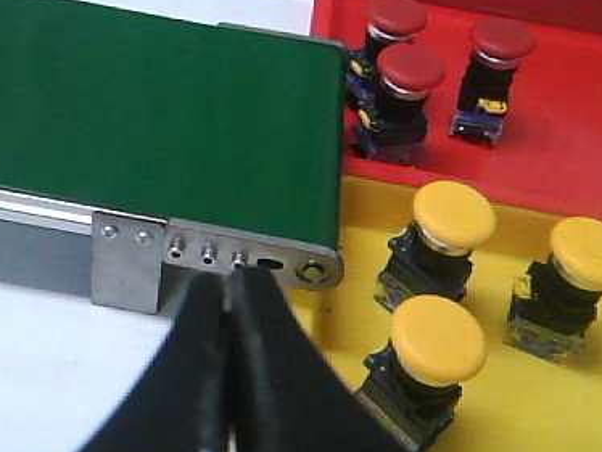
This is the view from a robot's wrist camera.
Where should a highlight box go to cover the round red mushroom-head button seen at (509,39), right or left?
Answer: right
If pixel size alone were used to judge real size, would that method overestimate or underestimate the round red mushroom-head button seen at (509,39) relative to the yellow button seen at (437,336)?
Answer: underestimate
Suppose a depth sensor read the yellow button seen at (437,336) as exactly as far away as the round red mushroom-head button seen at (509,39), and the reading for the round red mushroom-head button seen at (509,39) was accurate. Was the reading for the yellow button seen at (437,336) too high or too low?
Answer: too high
